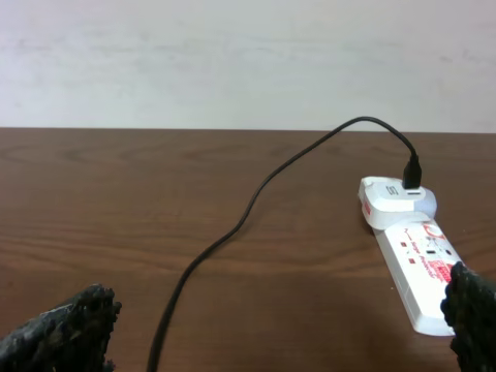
Measured from the fingertips, the white adapter is 25.6 cm away.
